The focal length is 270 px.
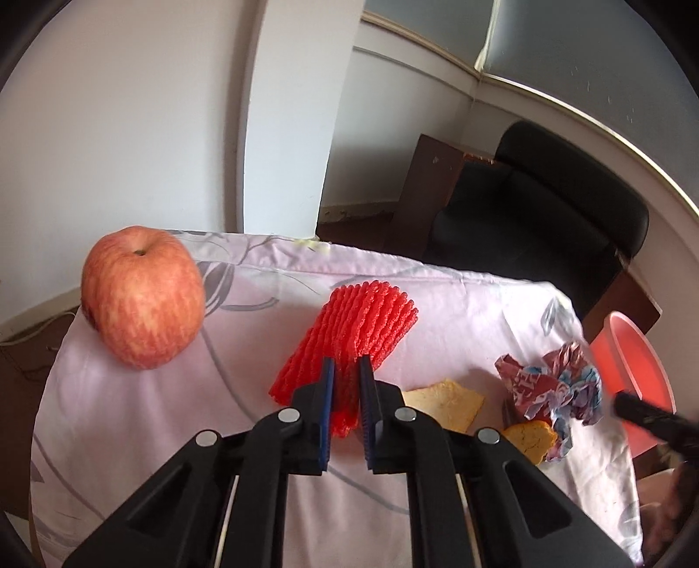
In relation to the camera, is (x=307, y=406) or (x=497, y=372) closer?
(x=307, y=406)

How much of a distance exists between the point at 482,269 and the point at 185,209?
0.920m

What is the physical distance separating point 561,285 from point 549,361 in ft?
2.123

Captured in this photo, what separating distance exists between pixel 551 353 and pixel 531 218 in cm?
98.2

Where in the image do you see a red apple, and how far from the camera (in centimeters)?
(142,302), 10.1 centimeters

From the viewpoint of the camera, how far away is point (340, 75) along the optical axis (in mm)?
575

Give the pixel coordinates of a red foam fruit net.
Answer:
[358, 323]

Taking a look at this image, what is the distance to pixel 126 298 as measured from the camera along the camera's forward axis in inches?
3.72

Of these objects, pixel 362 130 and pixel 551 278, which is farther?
pixel 362 130

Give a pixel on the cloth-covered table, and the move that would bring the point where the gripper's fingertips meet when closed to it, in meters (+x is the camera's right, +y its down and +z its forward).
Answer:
[175, 415], offset (-0.095, 0.031, -0.014)

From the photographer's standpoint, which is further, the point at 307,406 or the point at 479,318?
the point at 479,318

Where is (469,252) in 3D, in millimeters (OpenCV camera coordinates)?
(350, -126, 710)

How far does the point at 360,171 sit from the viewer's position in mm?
1171

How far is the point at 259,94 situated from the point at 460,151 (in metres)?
0.581

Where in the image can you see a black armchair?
(546, 206)

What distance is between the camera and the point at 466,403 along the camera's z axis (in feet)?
0.485

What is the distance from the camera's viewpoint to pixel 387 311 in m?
0.154

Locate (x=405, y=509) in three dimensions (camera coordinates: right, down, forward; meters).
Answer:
(0.031, 0.113, 0.108)

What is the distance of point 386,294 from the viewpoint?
0.535 ft

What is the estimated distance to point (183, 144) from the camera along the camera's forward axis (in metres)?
0.573

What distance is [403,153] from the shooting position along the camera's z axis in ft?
4.004
